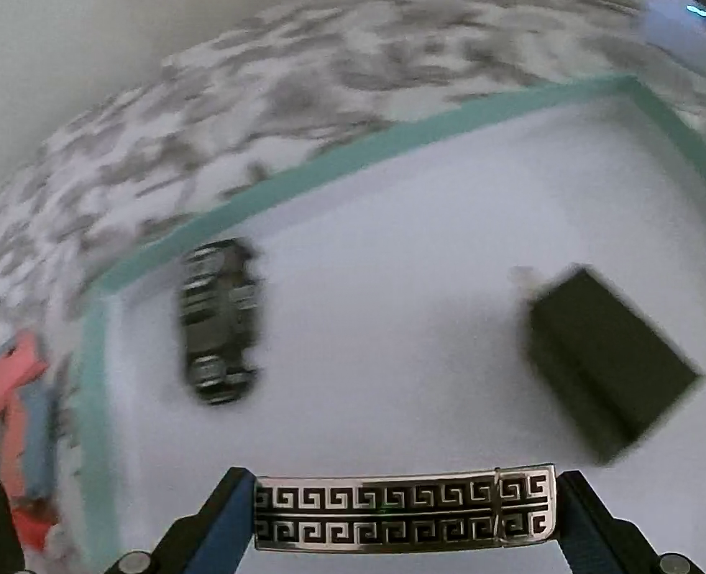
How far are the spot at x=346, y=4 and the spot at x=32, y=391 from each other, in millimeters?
374 mm
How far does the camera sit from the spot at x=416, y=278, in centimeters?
17.7 cm
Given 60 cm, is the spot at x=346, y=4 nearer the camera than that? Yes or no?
yes
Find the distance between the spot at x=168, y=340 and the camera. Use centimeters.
20.5 cm
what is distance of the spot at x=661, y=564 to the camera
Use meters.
0.056 m
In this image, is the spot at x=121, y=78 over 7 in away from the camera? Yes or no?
yes
